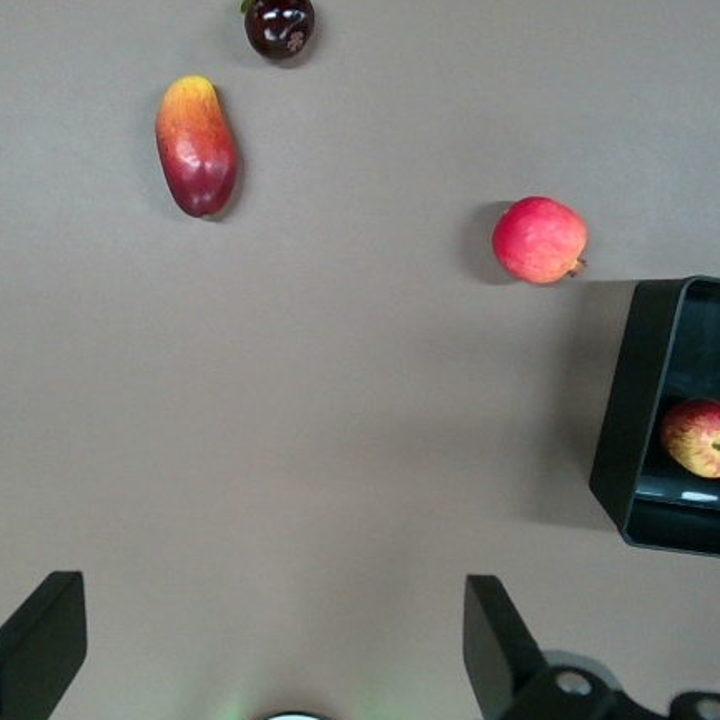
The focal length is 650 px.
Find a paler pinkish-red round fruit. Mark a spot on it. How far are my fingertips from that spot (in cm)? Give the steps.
Where the fingertips would meet: pixel (274, 608), depth ≈ 16.4 cm
Paler pinkish-red round fruit: pixel (539, 236), depth ≈ 55.1 cm
Ahead = object depth − fingertip depth = 55.1 − 16.4 = 38.7 cm
Right of the fingertips ≈ 20.3 cm
Down from the fingertips ≈ -17.2 cm
Straight-line distance = √(ahead² + right² + down²) = √(38.7² + 20.3² + (-17.2)²) = 47.0 cm
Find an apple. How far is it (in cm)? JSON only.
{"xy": [710, 436], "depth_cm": 58.7}
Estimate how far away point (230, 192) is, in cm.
59.2
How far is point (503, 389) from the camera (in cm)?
65.1
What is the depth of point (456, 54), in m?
0.589
